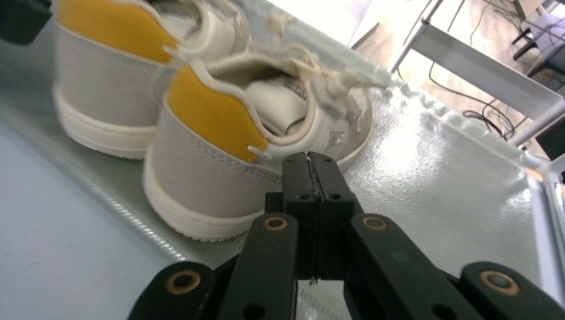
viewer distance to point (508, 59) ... 100.1 in.
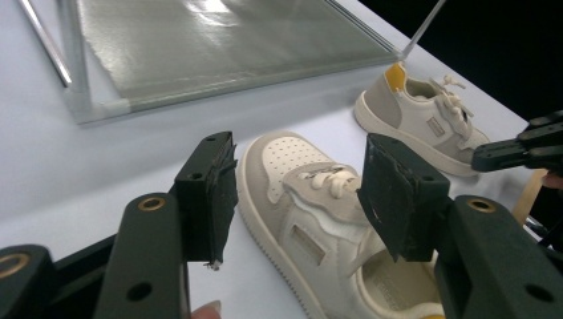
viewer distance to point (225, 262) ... 6.8 in.
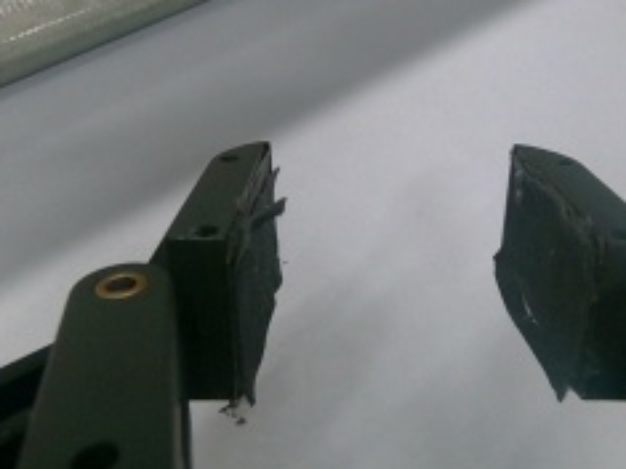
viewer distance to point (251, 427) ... 4.8 in.
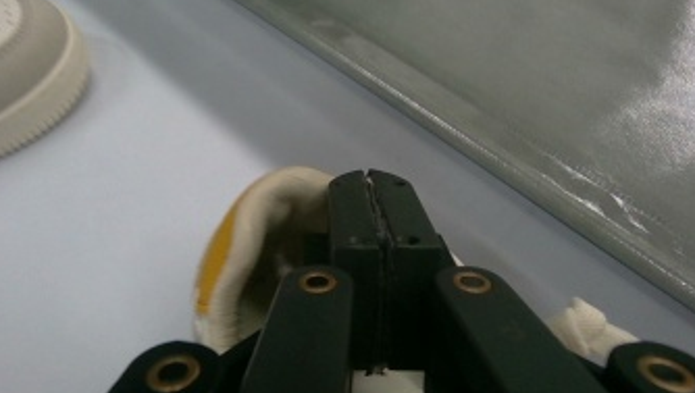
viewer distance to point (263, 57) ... 8.4 in.
